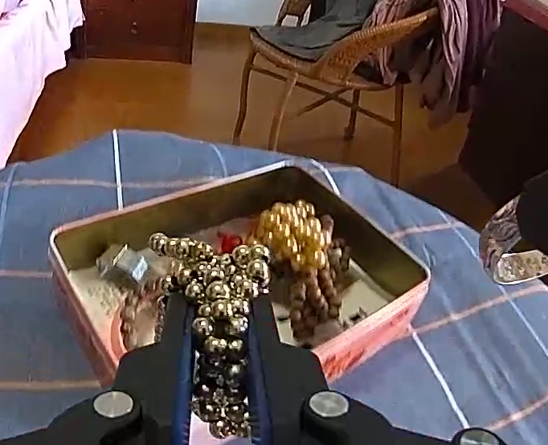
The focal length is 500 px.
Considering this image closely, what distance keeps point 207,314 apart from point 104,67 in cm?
207.2

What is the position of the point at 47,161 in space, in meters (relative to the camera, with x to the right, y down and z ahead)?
(-0.186, -0.048, 0.376)

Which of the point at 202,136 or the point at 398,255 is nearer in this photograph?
the point at 398,255

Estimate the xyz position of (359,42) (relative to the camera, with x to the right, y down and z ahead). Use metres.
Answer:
(0.205, -0.408, 1.080)

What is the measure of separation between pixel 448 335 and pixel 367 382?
0.075m

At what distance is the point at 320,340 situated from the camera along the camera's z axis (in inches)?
11.79

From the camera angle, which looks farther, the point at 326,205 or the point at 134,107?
the point at 134,107

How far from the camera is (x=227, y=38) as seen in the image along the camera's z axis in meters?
2.402

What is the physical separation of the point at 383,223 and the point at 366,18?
1091 millimetres

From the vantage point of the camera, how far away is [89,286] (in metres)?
0.300

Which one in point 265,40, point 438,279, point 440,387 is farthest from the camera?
point 265,40

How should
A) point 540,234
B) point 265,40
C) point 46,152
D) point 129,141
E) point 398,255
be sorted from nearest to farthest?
1. point 540,234
2. point 398,255
3. point 129,141
4. point 265,40
5. point 46,152

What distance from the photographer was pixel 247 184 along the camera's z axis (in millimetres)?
360

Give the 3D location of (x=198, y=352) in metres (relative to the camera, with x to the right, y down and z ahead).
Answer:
(-0.017, 0.030, 0.110)

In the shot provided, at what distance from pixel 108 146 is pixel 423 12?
88.4 cm

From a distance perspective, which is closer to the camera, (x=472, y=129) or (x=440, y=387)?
(x=440, y=387)

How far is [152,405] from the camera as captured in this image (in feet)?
0.265

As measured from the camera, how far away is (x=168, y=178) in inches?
15.62

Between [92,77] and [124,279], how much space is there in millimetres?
1799

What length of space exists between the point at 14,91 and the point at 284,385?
4.126ft

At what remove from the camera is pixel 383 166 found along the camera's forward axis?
164.0 cm

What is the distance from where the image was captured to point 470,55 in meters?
1.104

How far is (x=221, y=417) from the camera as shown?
0.368ft
